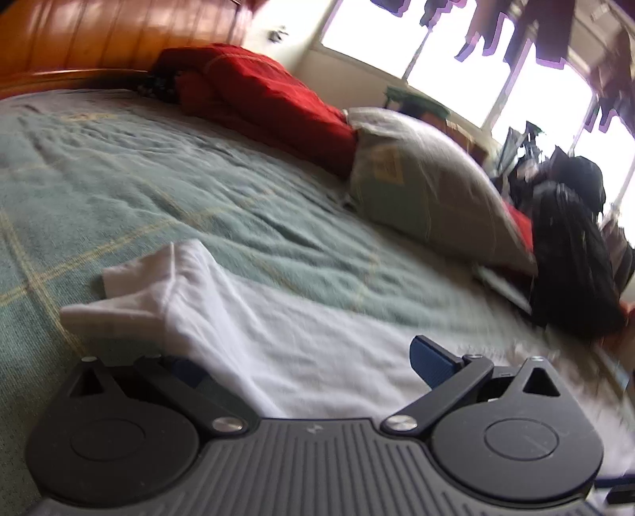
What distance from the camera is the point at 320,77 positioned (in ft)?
6.612

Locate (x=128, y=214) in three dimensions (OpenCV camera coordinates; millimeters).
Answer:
(-145, -42, 196)

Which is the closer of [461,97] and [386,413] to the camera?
[386,413]

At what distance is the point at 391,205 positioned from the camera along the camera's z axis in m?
0.485

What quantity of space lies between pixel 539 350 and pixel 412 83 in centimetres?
226.6

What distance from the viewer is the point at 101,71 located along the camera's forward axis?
0.510 metres

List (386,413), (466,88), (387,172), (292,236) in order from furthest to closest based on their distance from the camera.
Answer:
(466,88) → (387,172) → (292,236) → (386,413)

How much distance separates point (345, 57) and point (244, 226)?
233.2 centimetres

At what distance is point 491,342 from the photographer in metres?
0.309

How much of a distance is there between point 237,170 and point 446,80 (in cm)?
228.6

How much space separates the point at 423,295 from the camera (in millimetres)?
329

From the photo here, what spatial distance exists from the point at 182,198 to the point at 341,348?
0.650ft

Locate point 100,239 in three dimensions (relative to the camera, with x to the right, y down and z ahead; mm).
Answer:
(-143, -19, 160)

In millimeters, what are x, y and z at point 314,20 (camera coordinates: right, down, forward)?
(5, -1916, 1692)

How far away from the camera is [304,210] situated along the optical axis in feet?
1.227

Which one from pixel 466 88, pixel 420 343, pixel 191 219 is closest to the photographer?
pixel 420 343

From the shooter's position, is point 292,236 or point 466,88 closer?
point 292,236

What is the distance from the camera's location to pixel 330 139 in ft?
1.971

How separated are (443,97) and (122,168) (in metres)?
2.403

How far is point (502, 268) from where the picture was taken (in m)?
0.555

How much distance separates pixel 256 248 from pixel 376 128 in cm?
53.0

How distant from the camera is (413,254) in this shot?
436mm

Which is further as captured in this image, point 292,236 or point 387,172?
point 387,172
